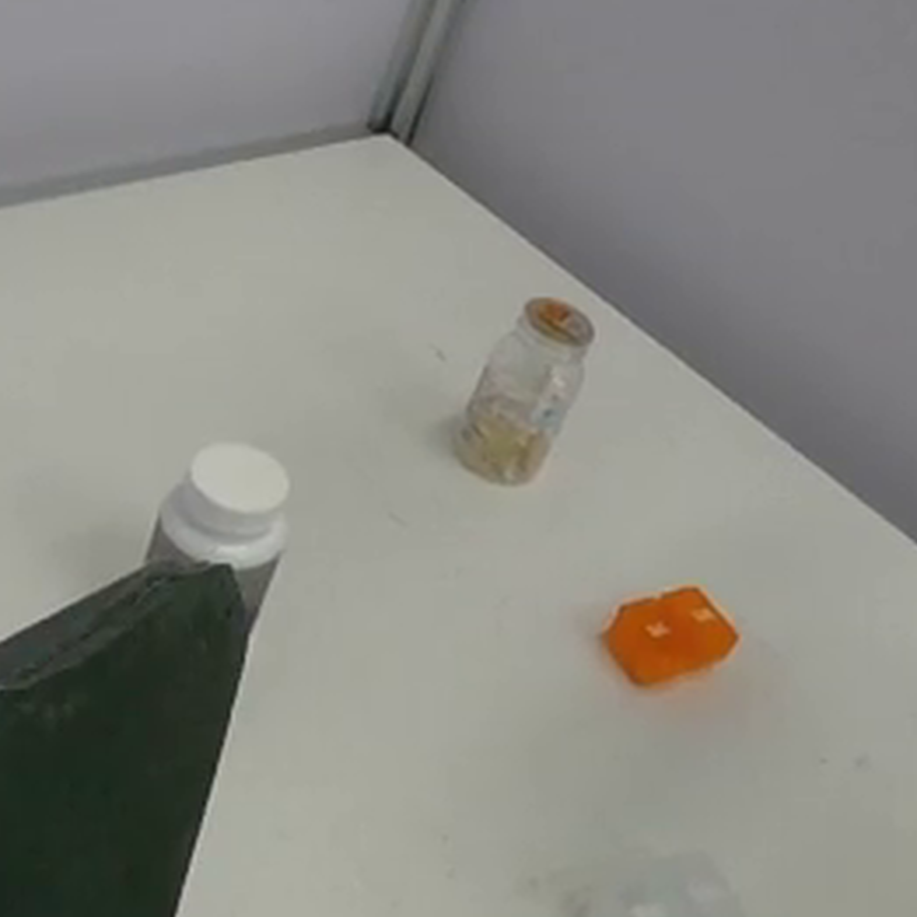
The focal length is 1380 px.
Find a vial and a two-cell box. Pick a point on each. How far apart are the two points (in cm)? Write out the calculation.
Vial: pixel (523, 390), depth ≈ 70.7 cm
Two-cell box: pixel (663, 915), depth ≈ 56.5 cm
Offset across the image ≈ 23.0 cm
Depth offset = 70.7 - 56.5 = 14.2 cm
Total distance = √(offset across the image² + depth offset²) = √(23.0² + 14.2²) = 27.0 cm
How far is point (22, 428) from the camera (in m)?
0.628
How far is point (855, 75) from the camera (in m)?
0.841
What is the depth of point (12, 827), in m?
0.099
